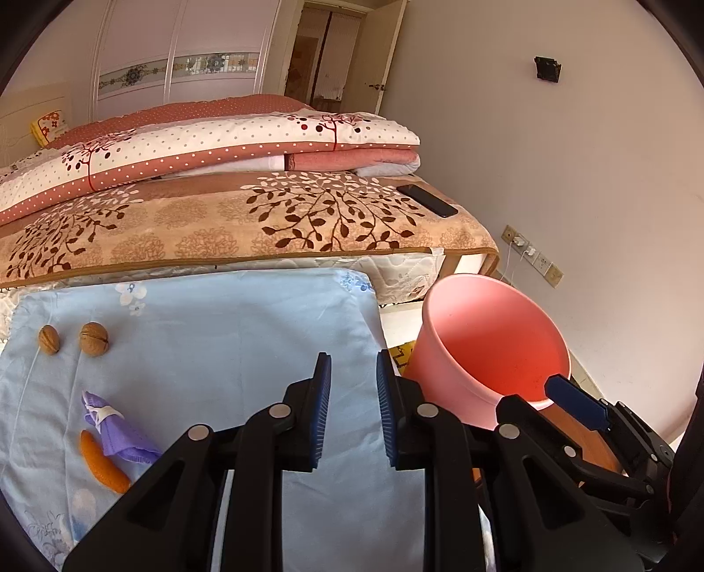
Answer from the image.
Between the surface at (585, 291) and the surface at (259, 66), the lens is nearest to the surface at (585, 291).
Comparing the surface at (531, 346) and the surface at (127, 292), the smaller distance from the camera belongs to the surface at (127, 292).
Taking depth into account, the surface at (585, 291) and the surface at (397, 246) are 1.064 m apart.
